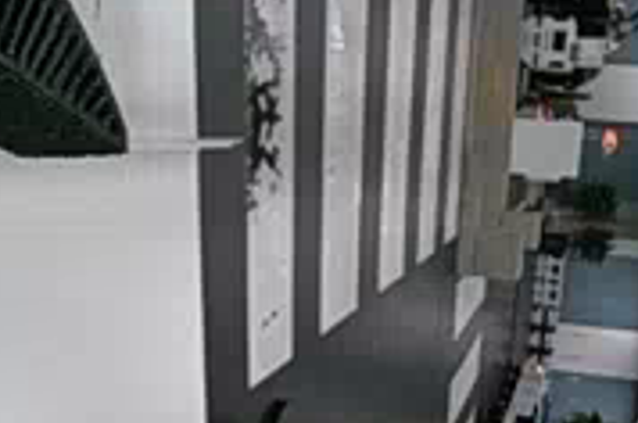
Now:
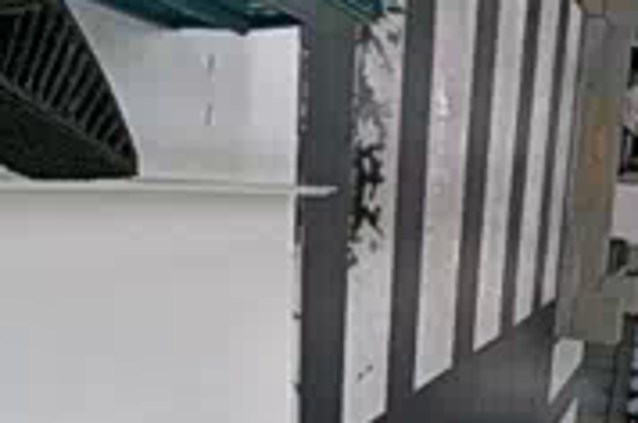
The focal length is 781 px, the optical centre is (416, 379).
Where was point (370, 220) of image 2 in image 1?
[269, 161]
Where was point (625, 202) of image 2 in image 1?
[523, 137]
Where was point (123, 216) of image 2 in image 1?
[10, 180]
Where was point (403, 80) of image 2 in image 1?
[296, 12]
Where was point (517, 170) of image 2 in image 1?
[416, 105]
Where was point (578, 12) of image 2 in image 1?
out of view
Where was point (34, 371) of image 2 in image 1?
out of view
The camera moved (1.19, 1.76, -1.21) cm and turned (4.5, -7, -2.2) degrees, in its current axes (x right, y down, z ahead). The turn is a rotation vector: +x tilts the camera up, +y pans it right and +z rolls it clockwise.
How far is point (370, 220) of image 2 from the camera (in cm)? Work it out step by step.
Match in image 1: (269, 161)
Lens distortion: small
Corrected for the turn = (269, 161) rotated by (-4.5, 7, 2.2) degrees = (375, 225)
Shift in x = 375 - 370 = 5 px, too small to triangulate
Depth ≈ 279.0 cm
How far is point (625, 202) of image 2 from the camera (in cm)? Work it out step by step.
Match in image 1: (523, 137)
Lens distortion: small
Corrected for the turn = (523, 137) rotated by (-4.5, 7, 2.2) degrees = (627, 204)
Shift in x = 627 - 625 = 2 px, too small to triangulate
Depth ≈ 848.0 cm
